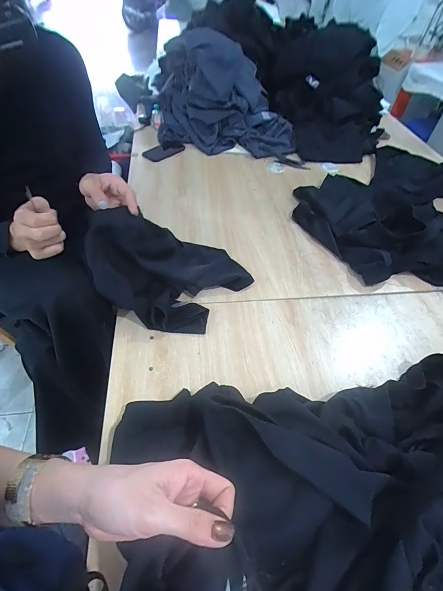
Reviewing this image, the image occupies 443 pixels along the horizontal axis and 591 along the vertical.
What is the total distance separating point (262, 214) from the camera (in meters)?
0.892

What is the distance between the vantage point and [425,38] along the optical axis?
6.570 feet

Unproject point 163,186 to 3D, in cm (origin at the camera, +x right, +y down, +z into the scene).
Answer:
(-16.7, -31.4, 90.1)

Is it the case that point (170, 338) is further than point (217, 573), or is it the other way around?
point (170, 338)

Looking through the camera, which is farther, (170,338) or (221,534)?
(170,338)

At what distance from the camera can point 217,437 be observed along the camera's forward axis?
372mm

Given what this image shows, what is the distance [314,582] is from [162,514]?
0.738ft

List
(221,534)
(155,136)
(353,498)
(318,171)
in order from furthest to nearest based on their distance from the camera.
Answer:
(155,136), (318,171), (353,498), (221,534)

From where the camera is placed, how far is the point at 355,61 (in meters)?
1.048

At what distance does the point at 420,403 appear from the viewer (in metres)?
0.514

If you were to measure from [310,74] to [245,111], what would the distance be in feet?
0.917

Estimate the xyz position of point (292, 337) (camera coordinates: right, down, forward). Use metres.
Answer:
(0.144, 0.085, 0.629)

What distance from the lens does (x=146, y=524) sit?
21.5 cm

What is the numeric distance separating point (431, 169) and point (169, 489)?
46.67 inches

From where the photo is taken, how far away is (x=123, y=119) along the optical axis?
151.3cm

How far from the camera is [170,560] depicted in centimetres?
23.8

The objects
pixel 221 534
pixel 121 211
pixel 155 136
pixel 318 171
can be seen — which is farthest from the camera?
pixel 155 136

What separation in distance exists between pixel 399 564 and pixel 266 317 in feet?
1.398

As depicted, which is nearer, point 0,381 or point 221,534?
point 221,534

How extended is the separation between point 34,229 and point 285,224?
0.608 m

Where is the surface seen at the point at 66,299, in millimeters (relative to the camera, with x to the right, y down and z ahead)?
(-263, 7, 532)

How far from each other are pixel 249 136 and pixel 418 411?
3.248 feet

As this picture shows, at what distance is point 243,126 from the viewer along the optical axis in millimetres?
1095
